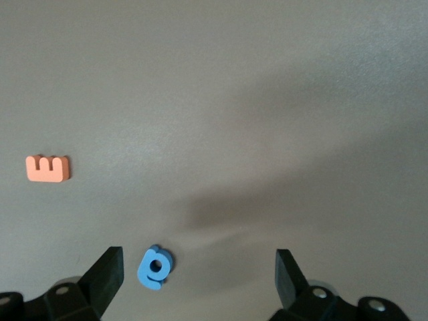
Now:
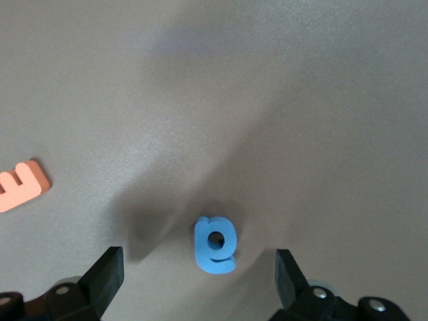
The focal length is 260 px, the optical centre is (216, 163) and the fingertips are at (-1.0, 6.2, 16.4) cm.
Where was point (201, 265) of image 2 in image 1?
[140, 278]
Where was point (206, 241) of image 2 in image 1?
[149, 263]
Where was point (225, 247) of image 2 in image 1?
[160, 272]
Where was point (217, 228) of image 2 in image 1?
[160, 258]
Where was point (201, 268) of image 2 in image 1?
[140, 281]
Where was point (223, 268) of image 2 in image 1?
[153, 286]
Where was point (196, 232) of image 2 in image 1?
[145, 255]
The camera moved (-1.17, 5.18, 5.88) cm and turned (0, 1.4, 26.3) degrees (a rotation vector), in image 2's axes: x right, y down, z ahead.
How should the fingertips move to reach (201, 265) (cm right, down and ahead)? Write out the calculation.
In image 1: (140, 278)
Lens distortion: small
Corrected for the turn = (140, 278) rotated by (0, -1.4, -26.3) degrees = (193, 302)
Shift in y = 302 − 265 = 37 px
Pixels from centre = 302 − 163 = 139 px
Depth = (focal length × move down − pixels from centre × move ahead) ÷ shift = (260 × 5.18 − 139 × 5.88) ÷ 37 = (1346.8 − 817.32) ÷ 37 = 529.48 ÷ 37 = 14.3 cm
Right of the camera = (x − centre x) × depth ÷ focal length = (201 − 216) × 14.3 ÷ 260 = -0.8 cm
Down from the camera = (y − centre y) × depth ÷ focal length = (265 − 163) × 14.3 ÷ 260 = 5.6 cm
Offset = (right, down, depth) − fingertips = (-0.8, 5.6, 14.3) − (-1.0, 6.2, 16.4) = (0.2, -0.6, -2.1) cm
Between the fingers? yes
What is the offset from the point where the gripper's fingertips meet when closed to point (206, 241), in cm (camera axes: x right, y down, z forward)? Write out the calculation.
In image 1: (149, 263)
Lens distortion: small
Corrected for the turn = (149, 263) rotated by (0, -1.4, -26.3) degrees = (194, 284)
Shift in y = 284 − 241 = 43 px
Pixels from centre = 284 − 163 = 121 px
Depth = (focal length × move down − pixels from centre × move ahead) ÷ shift = (260 × 5.18 − 121 × 5.88) ÷ 43 = (1346.8 − 711.48) ÷ 43 = 635.32 ÷ 43 = 14.8 cm
Right of the camera = (x − centre x) × depth ÷ focal length = (206 − 216) × 14.8 ÷ 260 = -0.6 cm
Down from the camera = (y − centre y) × depth ÷ focal length = (241 − 163) × 14.8 ÷ 260 = 4.4 cm
Offset = (right, down, depth) − fingertips = (-0.6, 4.4, 14.8) − (-1.0, 6.2, 16.4) = (0.4, -1.8, -1.6) cm
Between the fingers? no
